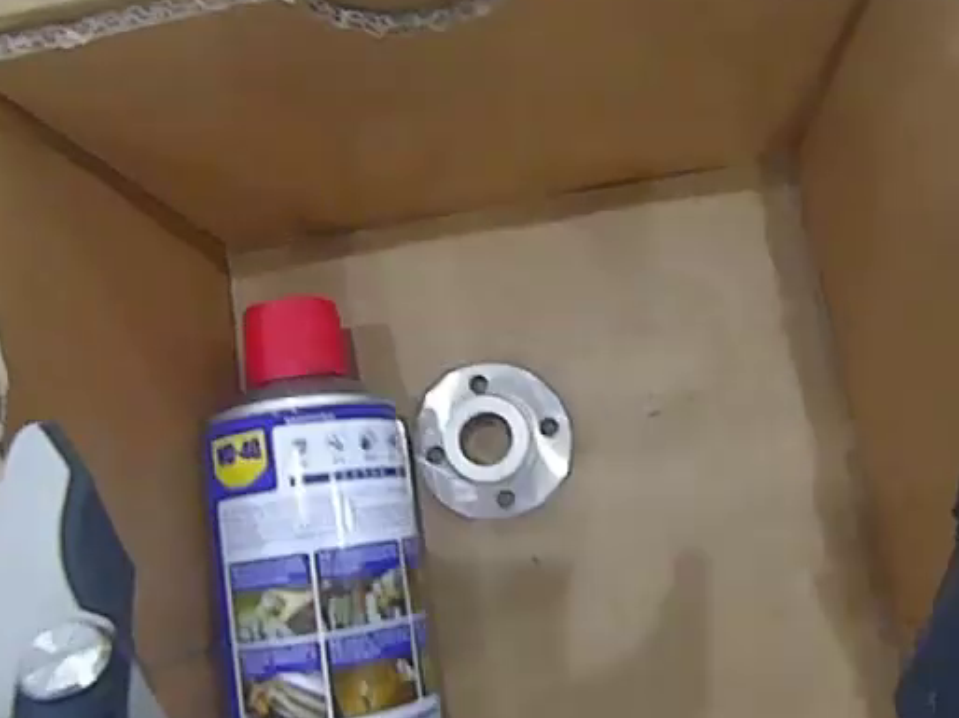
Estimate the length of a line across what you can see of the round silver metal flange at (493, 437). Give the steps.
True size ~ 5.5 cm
Edge pixels: (483, 365), (505, 516)
Apparent size = sqrt((505 - 483)**2 + (516 - 365)**2) = 153 px
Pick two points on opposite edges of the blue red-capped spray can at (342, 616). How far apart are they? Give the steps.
True size ~ 5.8 cm
Edge pixels: (223, 631), (419, 607)
Apparent size = sqrt((419 - 223)**2 + (631 - 607)**2) = 197 px
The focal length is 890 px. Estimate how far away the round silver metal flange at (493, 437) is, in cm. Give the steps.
Distance from the camera = focal length * true size / apparent size = 890 * 5.5 / 153 = 32.0 cm
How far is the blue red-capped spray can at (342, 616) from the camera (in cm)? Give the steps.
Distance from the camera = focal length * true size / apparent size = 890 * 5.8 / 197 = 26.2 cm
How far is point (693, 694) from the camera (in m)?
0.305
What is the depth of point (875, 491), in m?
0.300
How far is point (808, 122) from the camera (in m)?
0.292
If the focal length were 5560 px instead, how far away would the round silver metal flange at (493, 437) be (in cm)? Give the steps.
Distance from the camera = focal length * true size / apparent size = 5560 * 5.5 / 153 = 199.9 cm
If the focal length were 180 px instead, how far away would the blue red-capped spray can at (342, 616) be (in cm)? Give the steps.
Distance from the camera = focal length * true size / apparent size = 180 * 5.8 / 197 = 5.3 cm
